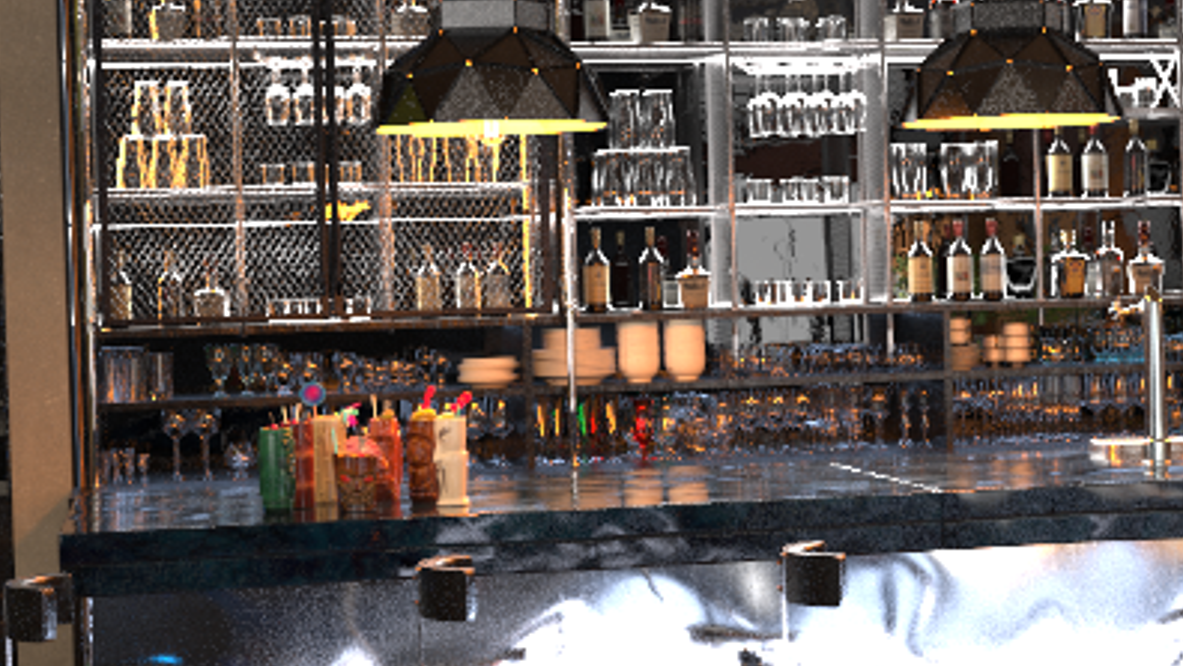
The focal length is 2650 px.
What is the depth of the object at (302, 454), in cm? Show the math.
Opposite edges: (304, 408), (301, 512)
Physical size ≈ 24.8 cm
Size in pixels = sqrt((304 - 301)^2 + (512 - 408)^2) = 104 px
Distance = focal length * physical size / size in pixels = 2650 * 24.8 / 104 = 631.9 cm
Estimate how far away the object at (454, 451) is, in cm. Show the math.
Opposite edges: (460, 393), (458, 508)
Physical size ≈ 27.1 cm
Size in pixels = sqrt((460 - 458)^2 + (508 - 393)^2) = 115 px
Distance = focal length * physical size / size in pixels = 2650 * 27.1 / 115 = 624.5 cm
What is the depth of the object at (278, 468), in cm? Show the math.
Opposite edges: (274, 422), (279, 515)
Physical size ≈ 21.5 cm
Size in pixels = sqrt((279 - 274)^2 + (515 - 422)^2) = 93 px
Distance = focal length * physical size / size in pixels = 2650 * 21.5 / 93 = 612.6 cm
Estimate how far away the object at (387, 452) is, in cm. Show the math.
Opposite edges: (387, 410), (401, 507)
Physical size ≈ 23.9 cm
Size in pixels = sqrt((401 - 387)^2 + (507 - 410)^2) = 98 px
Distance = focal length * physical size / size in pixels = 2650 * 23.9 / 98 = 646.3 cm
